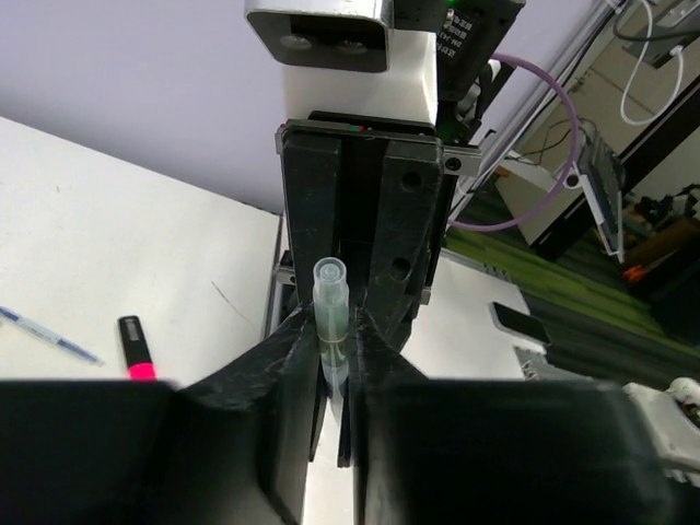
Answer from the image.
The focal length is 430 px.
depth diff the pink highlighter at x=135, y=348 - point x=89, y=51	-15.6 centimetres
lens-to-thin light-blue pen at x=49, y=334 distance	47.3 centimetres
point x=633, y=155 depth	300.1 centimetres
